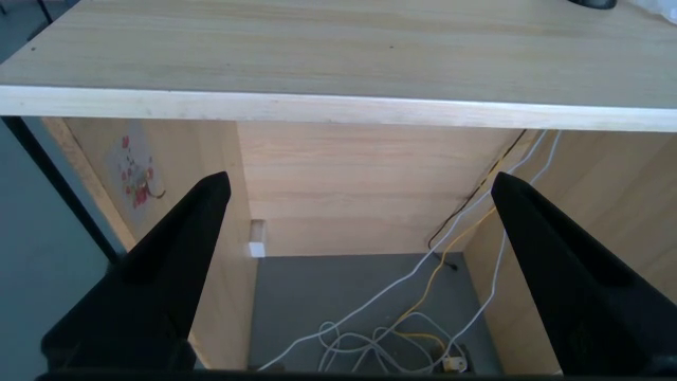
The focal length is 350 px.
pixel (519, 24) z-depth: 0.291m.
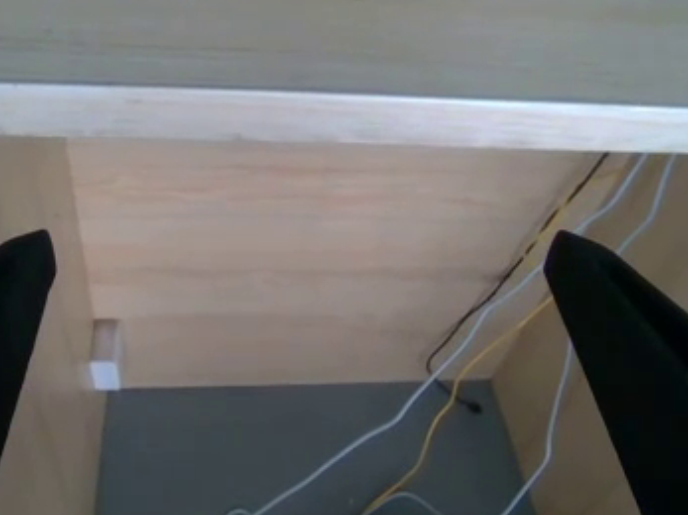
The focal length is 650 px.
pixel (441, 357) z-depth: 1.207m.
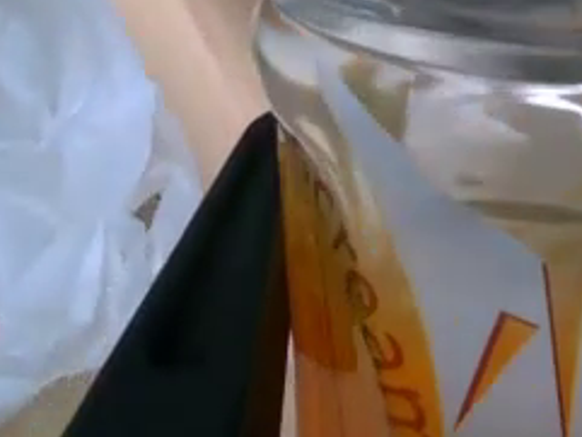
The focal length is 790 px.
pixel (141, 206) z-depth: 0.385m.
